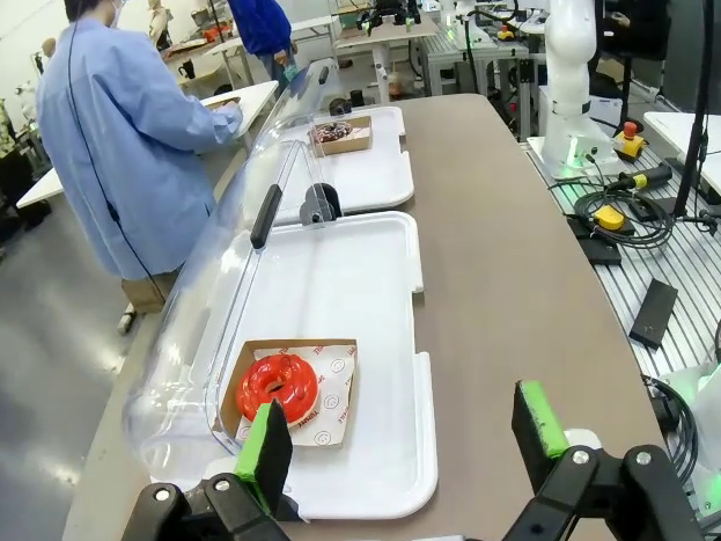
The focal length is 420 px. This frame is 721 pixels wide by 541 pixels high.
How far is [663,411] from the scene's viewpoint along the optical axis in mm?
453

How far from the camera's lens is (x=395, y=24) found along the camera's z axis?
2.228 metres

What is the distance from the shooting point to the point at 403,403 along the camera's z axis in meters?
0.429

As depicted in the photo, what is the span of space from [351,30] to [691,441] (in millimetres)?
2557

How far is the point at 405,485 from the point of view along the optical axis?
0.352m

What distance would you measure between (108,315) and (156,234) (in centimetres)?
150.7

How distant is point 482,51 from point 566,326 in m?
2.114

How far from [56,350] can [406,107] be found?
2.209 metres

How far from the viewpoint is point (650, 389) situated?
49.8cm

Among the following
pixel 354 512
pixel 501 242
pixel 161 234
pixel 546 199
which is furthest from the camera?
pixel 161 234

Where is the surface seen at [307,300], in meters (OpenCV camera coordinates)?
(-0.073, 0.041, 0.570)

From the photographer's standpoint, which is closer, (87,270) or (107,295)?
(107,295)

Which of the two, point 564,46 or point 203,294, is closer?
point 203,294

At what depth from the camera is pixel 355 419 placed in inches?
16.69

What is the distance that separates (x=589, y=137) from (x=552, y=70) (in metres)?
0.193

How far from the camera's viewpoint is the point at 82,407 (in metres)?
1.597

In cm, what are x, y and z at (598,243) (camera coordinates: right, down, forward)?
(47.4, -5.5, 74.4)

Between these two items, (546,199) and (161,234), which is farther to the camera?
(161,234)

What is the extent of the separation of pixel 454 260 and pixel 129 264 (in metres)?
0.828

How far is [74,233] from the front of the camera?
9.578 ft

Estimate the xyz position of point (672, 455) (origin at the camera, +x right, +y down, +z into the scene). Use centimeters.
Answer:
(41.5, 24.3, 40.7)

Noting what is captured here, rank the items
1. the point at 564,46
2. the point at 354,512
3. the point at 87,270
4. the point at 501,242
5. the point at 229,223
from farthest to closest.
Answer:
the point at 87,270 > the point at 564,46 > the point at 501,242 > the point at 229,223 > the point at 354,512

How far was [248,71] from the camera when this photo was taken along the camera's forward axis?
3.962 metres
